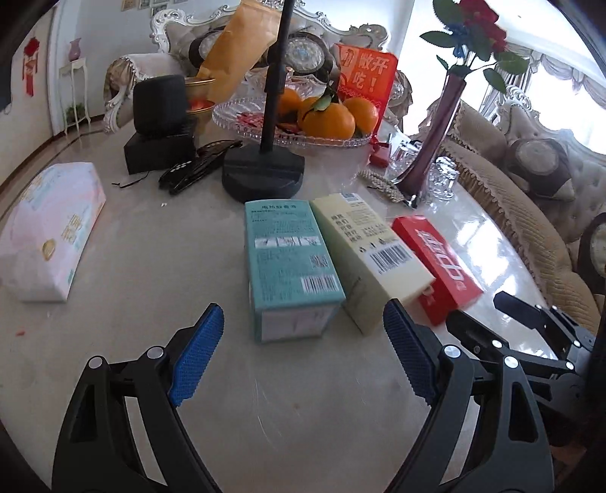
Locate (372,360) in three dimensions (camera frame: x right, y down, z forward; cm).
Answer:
(4.6, 7.6, 13.7)

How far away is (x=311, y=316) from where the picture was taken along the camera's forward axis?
118 millimetres

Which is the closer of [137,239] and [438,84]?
[137,239]

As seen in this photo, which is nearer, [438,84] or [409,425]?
[409,425]

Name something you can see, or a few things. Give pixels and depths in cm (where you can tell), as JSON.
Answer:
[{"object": "cream box", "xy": [369, 258], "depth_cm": 13.8}, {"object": "marble table", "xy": [151, 235], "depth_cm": 17.5}, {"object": "tissue pack", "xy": [49, 231]}, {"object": "black speaker", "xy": [158, 102], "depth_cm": 20.1}, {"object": "red box", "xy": [436, 262], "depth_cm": 16.4}, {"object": "teal box", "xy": [289, 258], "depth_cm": 12.5}]

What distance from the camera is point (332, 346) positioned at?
0.141 m

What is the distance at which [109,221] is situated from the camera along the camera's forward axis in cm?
17.5

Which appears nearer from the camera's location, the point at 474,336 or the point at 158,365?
the point at 158,365

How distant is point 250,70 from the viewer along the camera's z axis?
474 millimetres

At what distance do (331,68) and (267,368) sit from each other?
159.3cm

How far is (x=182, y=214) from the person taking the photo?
201mm

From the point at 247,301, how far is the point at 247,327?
0.020 metres

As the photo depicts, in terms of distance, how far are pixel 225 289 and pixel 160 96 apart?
9.56 inches

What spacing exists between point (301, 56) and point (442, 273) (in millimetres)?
1453

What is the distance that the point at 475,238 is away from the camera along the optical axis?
0.273 meters

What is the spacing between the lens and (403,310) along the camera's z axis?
0.315ft

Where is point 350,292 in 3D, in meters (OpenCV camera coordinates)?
(0.031, 0.030, 0.149)

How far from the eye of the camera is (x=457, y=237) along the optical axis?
10.34 inches
